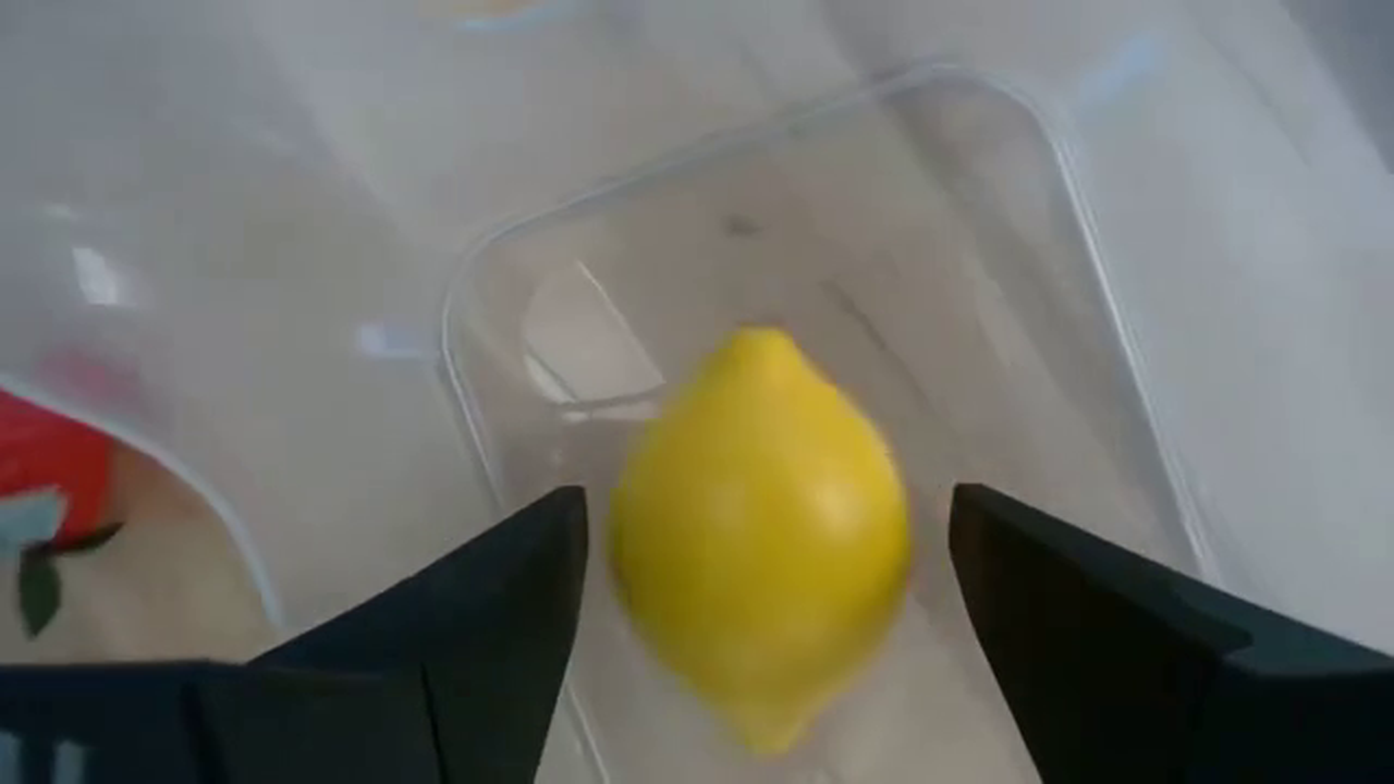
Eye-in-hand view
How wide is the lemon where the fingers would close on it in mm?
49 mm.
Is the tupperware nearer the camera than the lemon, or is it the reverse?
The lemon.
